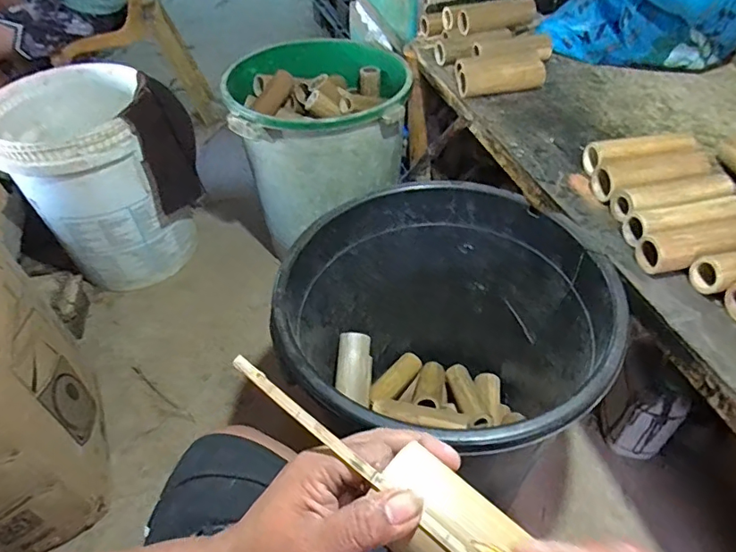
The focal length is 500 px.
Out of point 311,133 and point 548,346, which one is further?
point 311,133

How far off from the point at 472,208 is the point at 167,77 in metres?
1.945

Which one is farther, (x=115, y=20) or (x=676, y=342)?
(x=115, y=20)

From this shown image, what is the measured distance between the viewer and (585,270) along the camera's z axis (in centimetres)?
75.6

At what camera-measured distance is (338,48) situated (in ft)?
4.625

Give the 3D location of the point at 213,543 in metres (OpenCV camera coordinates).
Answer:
(-0.086, 0.149, 0.281)

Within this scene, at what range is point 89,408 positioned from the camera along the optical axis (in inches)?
41.41

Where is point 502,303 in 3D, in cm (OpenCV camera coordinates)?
(26.9, 5.4, 99.5)

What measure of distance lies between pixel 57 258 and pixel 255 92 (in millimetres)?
887

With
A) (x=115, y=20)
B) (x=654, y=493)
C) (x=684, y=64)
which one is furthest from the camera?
(x=115, y=20)

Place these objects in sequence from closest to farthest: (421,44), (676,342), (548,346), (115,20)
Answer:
(676,342)
(548,346)
(421,44)
(115,20)

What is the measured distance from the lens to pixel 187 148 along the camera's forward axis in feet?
4.724

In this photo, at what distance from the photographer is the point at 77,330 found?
1337 mm

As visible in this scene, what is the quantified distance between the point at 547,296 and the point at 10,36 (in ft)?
5.856

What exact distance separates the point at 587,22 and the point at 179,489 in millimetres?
1223

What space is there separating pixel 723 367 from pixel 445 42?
36.90 inches

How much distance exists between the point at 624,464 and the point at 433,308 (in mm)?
517

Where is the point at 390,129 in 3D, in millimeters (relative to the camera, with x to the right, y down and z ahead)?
(56, -350, 1207)

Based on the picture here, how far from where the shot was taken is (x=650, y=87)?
3.617ft

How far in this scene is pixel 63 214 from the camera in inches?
49.91

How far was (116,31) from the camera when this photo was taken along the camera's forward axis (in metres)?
1.766

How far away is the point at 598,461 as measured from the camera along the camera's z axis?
103.8 centimetres

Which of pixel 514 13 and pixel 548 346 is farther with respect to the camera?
pixel 514 13
